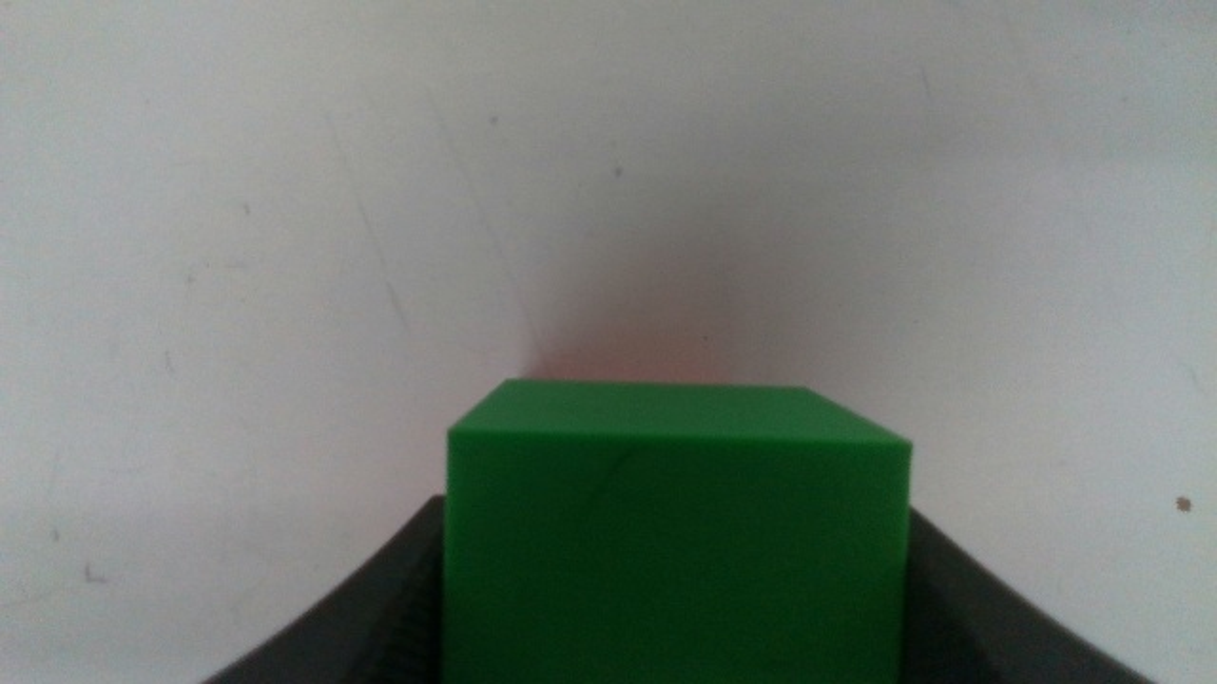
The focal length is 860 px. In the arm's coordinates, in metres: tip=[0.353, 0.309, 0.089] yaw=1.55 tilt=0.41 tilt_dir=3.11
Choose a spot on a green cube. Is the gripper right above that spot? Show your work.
Green cube: pixel (674, 523)
Going straight down, the gripper lands at: (656, 569)
Offset right in the image ≈ 0.001 m
Offset up in the image ≈ 0.009 m
Image right, in the arm's axes = (cos(yaw), sin(yaw)) = (cos(1.55), sin(1.55)) = (0.021, 1.000)
Image up, in the arm's axes = (-sin(yaw), cos(yaw)) = (-1.000, 0.021)
Move = offset right · image right + offset up · image up = 0.001 · (0.021, 1.000) + 0.009 · (-1.000, 0.021) = (-0.009, 0.001) m
Goal = tip + move = (0.353, 0.309) + (-0.009, 0.001) = (0.344, 0.310) m
Distance to move = √((-0.009)² + 0.001²) = 0.009 m
Lined up (within 0.02 m)? 0.009 < 0.02, so yes
